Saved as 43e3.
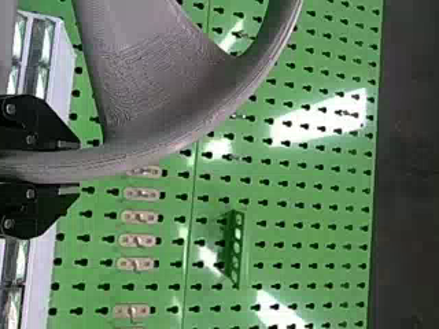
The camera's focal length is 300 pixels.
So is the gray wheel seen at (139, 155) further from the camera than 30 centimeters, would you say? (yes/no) No
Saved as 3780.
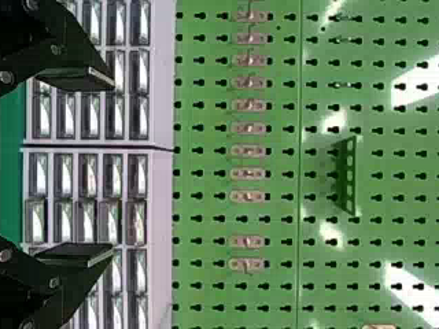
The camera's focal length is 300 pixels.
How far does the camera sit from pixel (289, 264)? 65.4 centimeters or so.
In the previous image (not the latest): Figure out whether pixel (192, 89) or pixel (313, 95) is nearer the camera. The closer one is pixel (192, 89).
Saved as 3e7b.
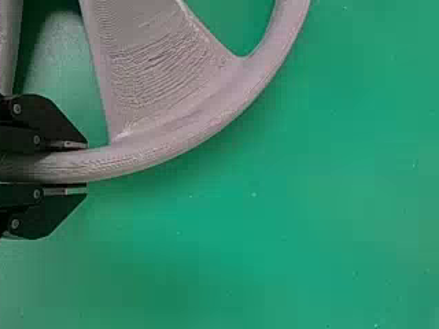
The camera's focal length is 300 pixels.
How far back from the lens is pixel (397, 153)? Around 28.6 centimeters.
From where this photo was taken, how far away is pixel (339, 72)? Roughly 26.2 centimeters.
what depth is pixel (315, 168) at The depth is 25.8 centimeters.
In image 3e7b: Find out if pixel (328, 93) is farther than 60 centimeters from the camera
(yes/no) No
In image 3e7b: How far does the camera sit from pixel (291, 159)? Somewhere near 25.0 centimeters.
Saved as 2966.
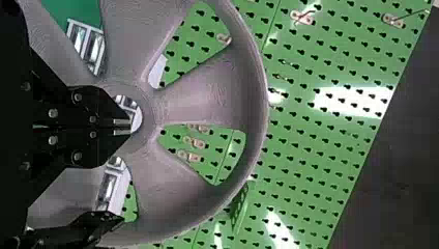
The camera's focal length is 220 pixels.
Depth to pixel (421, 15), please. Roughly 74.7 centimeters from the viewpoint.
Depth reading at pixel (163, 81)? It's 71.6 centimeters away.
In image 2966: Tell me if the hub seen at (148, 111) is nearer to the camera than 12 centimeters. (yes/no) No
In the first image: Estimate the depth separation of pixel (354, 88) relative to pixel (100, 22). Looks like 68.7 centimeters.
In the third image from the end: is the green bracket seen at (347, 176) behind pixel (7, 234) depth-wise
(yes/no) Yes
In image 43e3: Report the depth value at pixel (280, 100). 74.5 centimeters, roughly.
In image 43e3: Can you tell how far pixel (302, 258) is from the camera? 74.4 centimeters.
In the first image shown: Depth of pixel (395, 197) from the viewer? It's about 93.1 centimeters away.
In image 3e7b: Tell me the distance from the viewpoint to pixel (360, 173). Its depth is about 27.3 centimeters.
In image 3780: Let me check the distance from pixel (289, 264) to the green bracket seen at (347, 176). 23.6 centimeters or so.
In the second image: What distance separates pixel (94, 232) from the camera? Looks like 50.6 centimeters.
